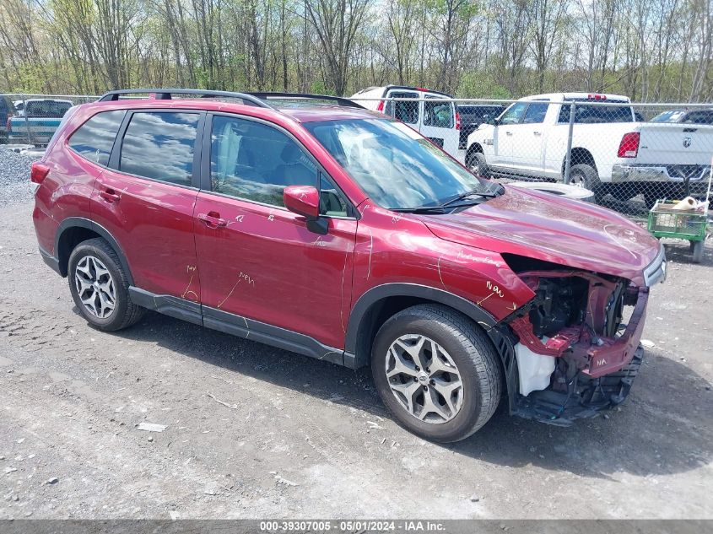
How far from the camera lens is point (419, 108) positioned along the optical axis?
40.4 feet

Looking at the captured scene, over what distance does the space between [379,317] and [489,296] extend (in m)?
0.84

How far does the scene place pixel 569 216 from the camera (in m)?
3.89

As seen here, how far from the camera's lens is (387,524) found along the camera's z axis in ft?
9.16

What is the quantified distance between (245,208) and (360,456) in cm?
174

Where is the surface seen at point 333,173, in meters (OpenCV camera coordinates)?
(-0.14, -0.58, 3.61)

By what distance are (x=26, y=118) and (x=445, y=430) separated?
17595mm

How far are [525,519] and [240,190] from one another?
2.61 meters

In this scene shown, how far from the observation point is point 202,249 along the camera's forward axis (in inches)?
160

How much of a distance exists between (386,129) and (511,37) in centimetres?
2840

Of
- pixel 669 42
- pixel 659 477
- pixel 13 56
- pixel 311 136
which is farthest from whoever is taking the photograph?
pixel 13 56

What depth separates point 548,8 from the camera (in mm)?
28625

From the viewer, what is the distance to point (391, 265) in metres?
3.33

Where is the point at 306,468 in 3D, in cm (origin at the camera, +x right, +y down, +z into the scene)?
(-27, 110, 321)

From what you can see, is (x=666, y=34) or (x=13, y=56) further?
(x=13, y=56)

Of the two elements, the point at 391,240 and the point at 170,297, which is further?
the point at 170,297

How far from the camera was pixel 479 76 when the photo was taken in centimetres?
2928

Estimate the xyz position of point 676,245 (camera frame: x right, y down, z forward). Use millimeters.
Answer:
(4420, -303, 8102)

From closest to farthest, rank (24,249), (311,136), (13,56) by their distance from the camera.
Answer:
(311,136), (24,249), (13,56)

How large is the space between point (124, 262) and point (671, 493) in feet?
13.0

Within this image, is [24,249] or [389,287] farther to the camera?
[24,249]

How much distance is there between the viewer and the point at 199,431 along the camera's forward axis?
11.7ft

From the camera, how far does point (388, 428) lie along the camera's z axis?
11.8 ft
